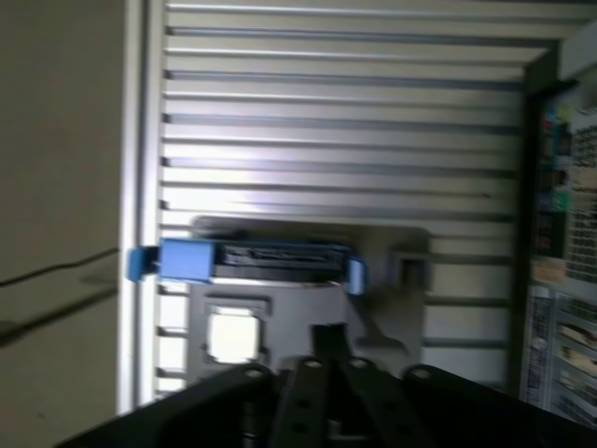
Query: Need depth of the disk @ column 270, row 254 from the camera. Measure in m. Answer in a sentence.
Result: The disk @ column 270, row 254 is at a depth of 0.19 metres.
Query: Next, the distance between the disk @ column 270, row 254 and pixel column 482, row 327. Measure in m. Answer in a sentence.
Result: The disk @ column 270, row 254 and pixel column 482, row 327 sit about 0.26 metres from each other.
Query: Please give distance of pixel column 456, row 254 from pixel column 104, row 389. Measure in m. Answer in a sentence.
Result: The distance separating pixel column 456, row 254 and pixel column 104, row 389 is roughly 1.27 metres.
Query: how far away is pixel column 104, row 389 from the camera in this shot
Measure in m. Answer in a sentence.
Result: Measured from the camera, pixel column 104, row 389 is 1.21 metres away.
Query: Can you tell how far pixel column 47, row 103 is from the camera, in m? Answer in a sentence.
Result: The range from the camera to pixel column 47, row 103 is 1.19 metres.
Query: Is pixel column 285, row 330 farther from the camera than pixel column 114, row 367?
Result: No.
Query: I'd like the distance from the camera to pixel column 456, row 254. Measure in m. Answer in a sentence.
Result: Pixel column 456, row 254 lies at roughly 0.35 metres from the camera.
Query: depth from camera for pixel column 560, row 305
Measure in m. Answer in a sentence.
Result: The distance from the camera to pixel column 560, row 305 comes out to 0.30 metres.
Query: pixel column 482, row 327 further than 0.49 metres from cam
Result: No.
